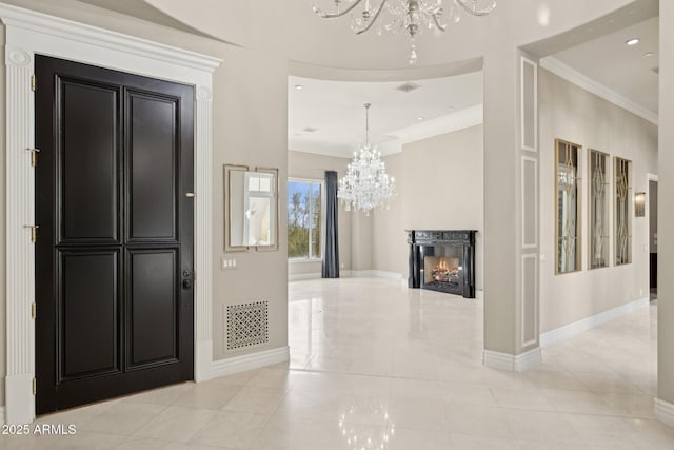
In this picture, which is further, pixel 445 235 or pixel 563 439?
pixel 445 235

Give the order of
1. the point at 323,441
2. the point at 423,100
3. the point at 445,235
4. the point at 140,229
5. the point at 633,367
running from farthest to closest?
the point at 445,235, the point at 423,100, the point at 633,367, the point at 140,229, the point at 323,441

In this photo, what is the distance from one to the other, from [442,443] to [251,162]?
3.00m

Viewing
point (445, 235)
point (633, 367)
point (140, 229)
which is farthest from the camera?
point (445, 235)

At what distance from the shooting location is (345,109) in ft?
25.5

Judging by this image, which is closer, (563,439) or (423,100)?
(563,439)

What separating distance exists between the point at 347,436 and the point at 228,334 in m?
1.69

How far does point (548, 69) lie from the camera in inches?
201

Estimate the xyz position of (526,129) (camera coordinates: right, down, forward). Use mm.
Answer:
(1959, -993, 4227)

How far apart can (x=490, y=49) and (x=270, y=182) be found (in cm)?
271

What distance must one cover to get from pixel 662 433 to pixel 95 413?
4.18 m

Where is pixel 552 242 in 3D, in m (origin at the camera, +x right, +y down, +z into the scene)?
(2.71, 0.23, 5.13)

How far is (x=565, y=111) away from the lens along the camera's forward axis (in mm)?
5410

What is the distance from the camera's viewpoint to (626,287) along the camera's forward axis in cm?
678

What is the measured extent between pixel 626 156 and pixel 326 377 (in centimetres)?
623

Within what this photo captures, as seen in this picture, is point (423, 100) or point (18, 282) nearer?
point (18, 282)

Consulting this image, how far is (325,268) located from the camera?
37.3ft

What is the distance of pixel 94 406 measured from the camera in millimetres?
3287

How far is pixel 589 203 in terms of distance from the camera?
19.5ft

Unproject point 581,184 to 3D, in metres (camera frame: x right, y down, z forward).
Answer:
(3.45, -0.56, 5.75)

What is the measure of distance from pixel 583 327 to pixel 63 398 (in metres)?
6.10

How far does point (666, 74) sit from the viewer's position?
120 inches

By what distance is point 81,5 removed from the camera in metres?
3.21
